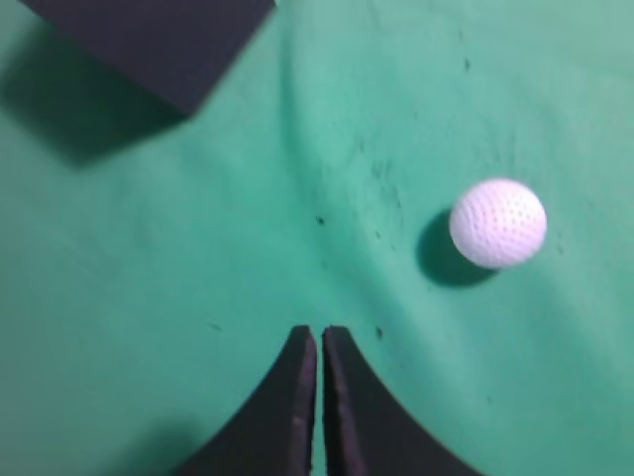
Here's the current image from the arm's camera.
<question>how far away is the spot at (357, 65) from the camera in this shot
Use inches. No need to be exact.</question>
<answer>about 11 in</answer>
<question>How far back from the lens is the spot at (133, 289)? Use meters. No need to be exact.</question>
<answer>about 0.28 m</answer>
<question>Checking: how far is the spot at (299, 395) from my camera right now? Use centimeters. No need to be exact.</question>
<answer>about 8 cm</answer>
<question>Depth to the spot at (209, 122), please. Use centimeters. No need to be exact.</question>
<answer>about 28 cm</answer>
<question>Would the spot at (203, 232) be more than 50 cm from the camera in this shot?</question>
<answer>no</answer>
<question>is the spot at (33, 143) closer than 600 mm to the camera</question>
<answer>yes</answer>
